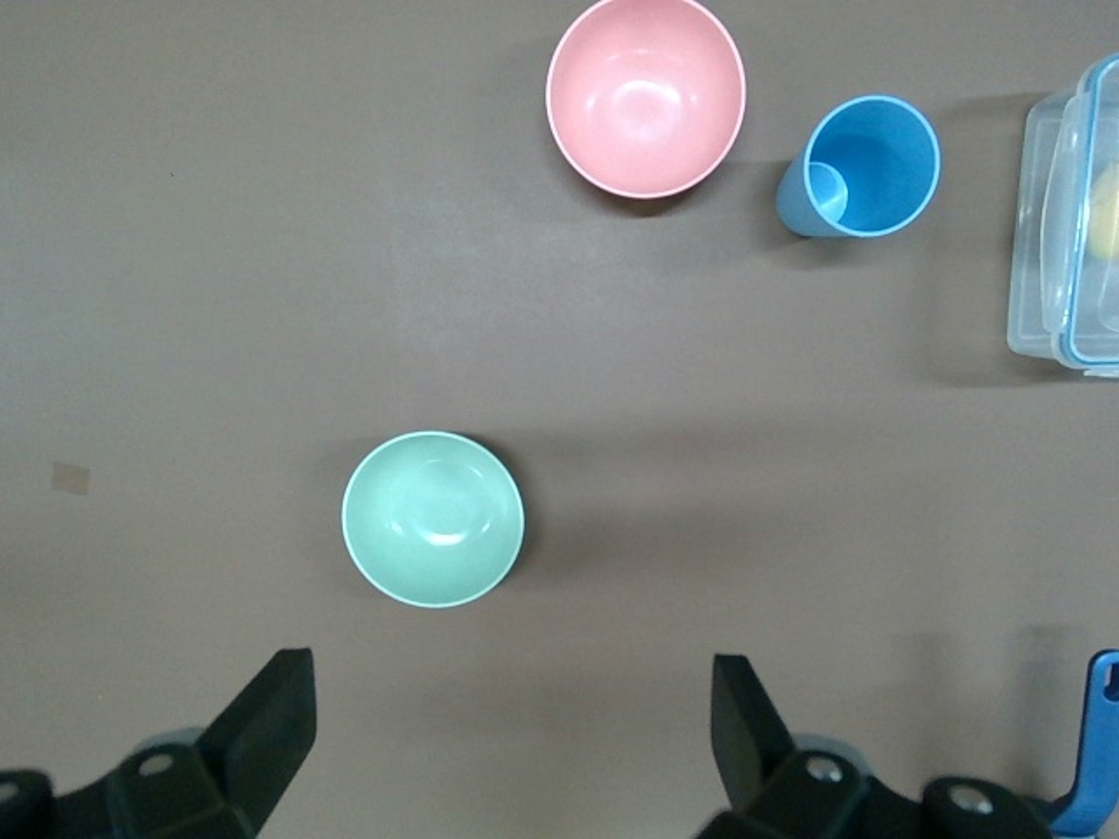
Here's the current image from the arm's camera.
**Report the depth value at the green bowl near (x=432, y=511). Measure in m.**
0.549m

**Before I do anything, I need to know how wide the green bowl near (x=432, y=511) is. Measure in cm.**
13.8cm

